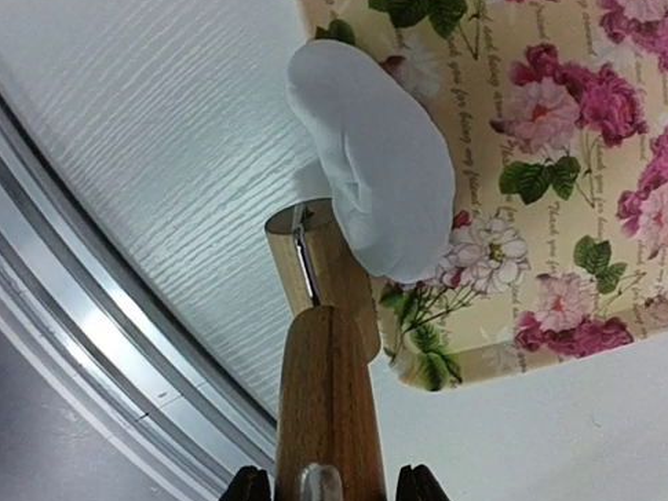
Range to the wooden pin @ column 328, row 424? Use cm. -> 9.6
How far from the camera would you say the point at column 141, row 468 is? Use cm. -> 25.3
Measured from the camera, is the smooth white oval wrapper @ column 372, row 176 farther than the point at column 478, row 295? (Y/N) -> N.
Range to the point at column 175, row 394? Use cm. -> 23.0
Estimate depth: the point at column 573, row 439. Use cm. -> 25.1
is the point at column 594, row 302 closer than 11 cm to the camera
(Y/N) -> N.
